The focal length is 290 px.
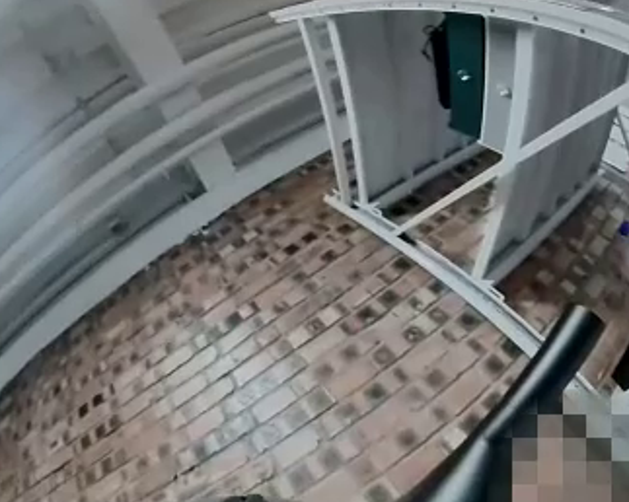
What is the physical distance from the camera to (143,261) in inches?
48.62

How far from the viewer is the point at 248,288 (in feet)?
3.20

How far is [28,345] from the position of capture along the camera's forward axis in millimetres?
1032

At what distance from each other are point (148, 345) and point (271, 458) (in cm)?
60.8

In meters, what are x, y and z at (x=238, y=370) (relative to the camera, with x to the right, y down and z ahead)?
(-0.207, 0.329, 0.754)

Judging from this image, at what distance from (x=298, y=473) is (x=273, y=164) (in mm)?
1406

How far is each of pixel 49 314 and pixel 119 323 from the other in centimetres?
64.3

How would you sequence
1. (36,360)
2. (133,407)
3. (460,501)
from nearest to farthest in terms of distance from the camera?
(460,501), (133,407), (36,360)

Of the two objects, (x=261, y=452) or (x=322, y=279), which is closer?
(x=261, y=452)

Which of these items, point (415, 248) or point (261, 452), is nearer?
point (261, 452)

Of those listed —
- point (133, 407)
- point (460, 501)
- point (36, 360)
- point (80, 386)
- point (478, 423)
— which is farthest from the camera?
point (36, 360)

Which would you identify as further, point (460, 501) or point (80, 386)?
point (80, 386)

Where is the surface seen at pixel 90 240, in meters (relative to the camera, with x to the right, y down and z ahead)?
(-1.384, -0.156, 1.578)

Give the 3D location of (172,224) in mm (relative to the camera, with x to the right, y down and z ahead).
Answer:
(-690, -160, 1393)

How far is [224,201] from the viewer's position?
4.645 feet

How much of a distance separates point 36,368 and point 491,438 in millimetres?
1646

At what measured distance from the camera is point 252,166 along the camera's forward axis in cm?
161.3

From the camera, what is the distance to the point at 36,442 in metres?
0.64

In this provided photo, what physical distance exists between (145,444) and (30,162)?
1.59 meters

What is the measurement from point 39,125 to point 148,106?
25.98 inches

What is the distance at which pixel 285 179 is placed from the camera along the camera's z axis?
4.692 feet

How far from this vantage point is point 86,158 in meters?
1.38

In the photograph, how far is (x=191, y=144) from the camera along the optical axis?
135.5cm
